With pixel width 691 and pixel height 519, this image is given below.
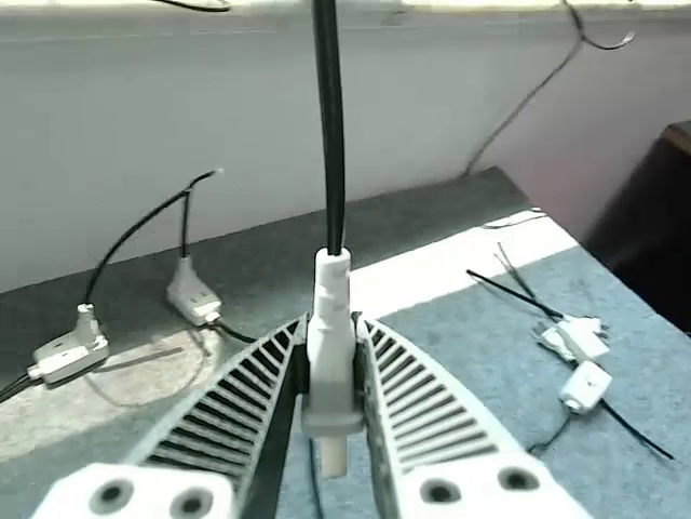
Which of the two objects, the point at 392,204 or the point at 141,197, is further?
the point at 392,204

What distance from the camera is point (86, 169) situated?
439 mm

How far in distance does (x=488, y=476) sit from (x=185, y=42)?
1.328ft

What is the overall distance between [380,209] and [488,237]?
0.144 metres

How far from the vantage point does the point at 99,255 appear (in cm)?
51.4

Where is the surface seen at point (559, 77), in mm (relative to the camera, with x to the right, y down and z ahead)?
(288, -246, 652)

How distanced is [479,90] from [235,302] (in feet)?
1.251

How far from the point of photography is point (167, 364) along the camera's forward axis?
0.459m

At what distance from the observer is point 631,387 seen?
503mm

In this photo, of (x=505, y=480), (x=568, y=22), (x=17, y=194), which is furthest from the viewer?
(x=568, y=22)

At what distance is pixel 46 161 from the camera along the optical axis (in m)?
0.420

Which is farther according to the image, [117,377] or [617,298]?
[617,298]

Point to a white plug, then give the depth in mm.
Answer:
(330, 280), 126 mm

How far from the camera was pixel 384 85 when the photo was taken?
1.674ft

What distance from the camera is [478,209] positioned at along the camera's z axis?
2.198 ft

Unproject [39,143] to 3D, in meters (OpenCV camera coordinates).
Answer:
(-0.252, -0.099, 0.406)

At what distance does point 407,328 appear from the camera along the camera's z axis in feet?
1.728

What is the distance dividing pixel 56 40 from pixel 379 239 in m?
0.382
